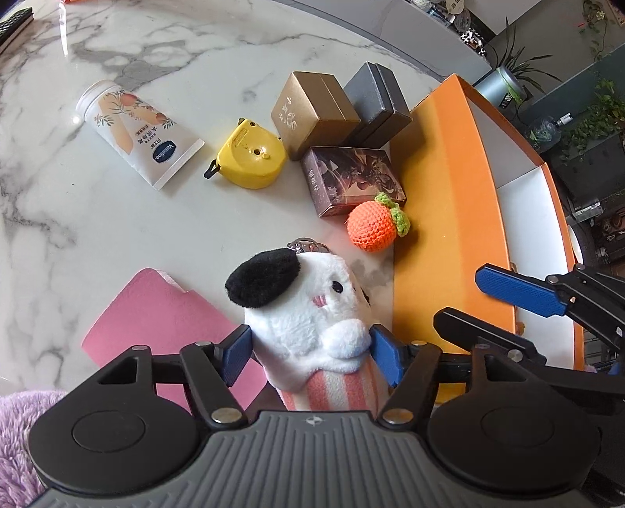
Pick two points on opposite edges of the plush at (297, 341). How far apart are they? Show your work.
Physical size ~ 6.1 cm
Endpoints: (258, 360), (370, 309)
Size in pixels = sqrt((370 - 258)**2 + (360 - 309)**2) = 123 px
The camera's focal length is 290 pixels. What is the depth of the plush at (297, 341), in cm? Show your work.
Depth = focal length * physical size / size in pixels = 290 * 6.1 / 123 = 14.4 cm
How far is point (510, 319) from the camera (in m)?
0.142
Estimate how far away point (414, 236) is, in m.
0.244
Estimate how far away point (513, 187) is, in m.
0.354
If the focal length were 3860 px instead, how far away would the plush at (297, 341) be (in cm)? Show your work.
Depth = focal length * physical size / size in pixels = 3860 * 6.1 / 123 = 191.4 cm
